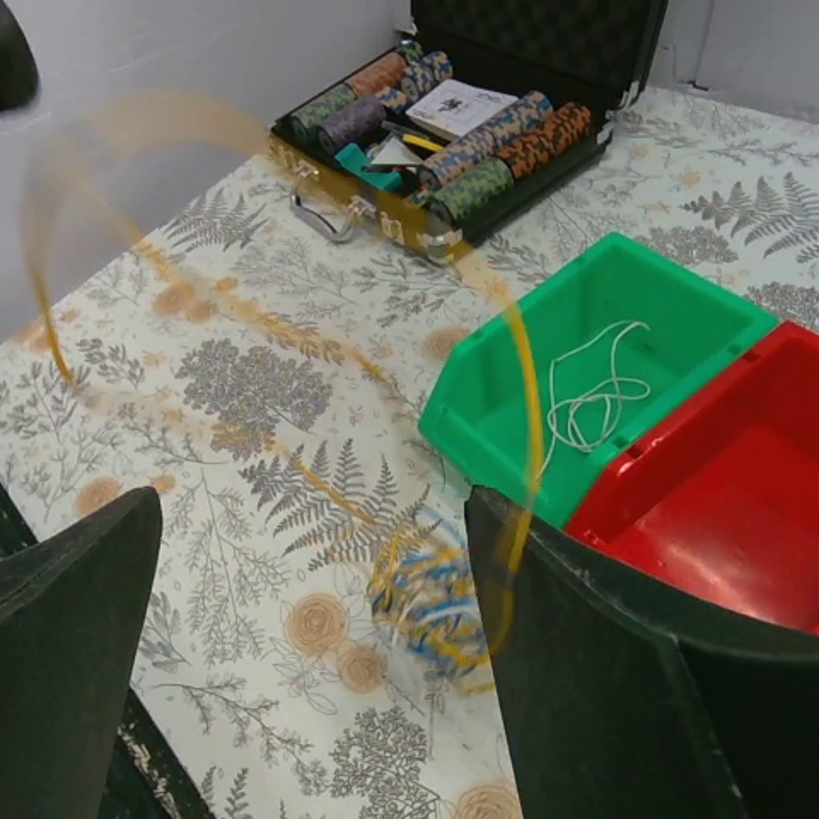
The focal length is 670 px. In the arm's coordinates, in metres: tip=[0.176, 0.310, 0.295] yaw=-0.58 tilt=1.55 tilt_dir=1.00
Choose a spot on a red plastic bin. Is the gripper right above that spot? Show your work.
Red plastic bin: at (736, 502)
Going straight down, the gripper lands at: (456, 763)
Error right in the picture ≈ 0.183 m
Error up in the picture ≈ 0.132 m
Picture right, in the arm's axes = (cos(yaw), sin(yaw)) = (cos(-0.58), sin(-0.58)) = (0.836, -0.548)
Picture up, in the arm's axes = (-sin(yaw), cos(yaw)) = (0.548, 0.836)
Move = error right × picture right + error up × picture up = 0.183 × (0.836, -0.548) + 0.132 × (0.548, 0.836) = (0.225, 0.010) m
Target = tip + move = (0.176, 0.310) + (0.225, 0.010) = (0.401, 0.320) m
Length of the move = √(0.225² + 0.010²) = 0.225 m
Lined up (within 0.02 m)? 0.225 ≥ 0.02, so no
